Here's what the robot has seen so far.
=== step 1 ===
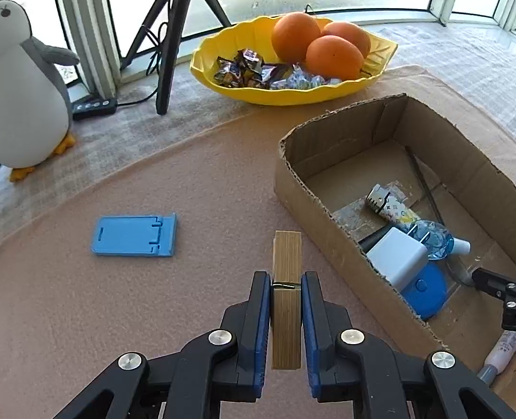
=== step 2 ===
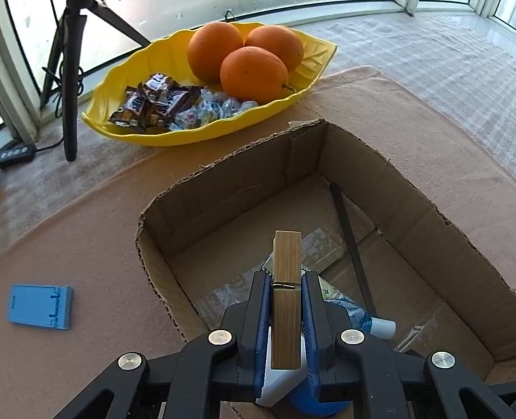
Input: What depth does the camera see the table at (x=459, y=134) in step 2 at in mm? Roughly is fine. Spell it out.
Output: Three hundred nine millimetres
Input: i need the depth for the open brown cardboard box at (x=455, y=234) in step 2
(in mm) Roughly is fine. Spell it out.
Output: One hundred sixty-five millimetres
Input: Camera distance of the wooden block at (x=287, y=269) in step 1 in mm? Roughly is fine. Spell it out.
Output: One hundred seventeen millimetres
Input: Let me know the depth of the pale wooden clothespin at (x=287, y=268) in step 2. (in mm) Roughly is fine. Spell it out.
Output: One hundred seventeen millimetres
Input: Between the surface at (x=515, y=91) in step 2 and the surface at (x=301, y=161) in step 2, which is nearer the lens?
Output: The surface at (x=301, y=161) in step 2
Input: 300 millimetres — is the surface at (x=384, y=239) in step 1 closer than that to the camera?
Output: Yes
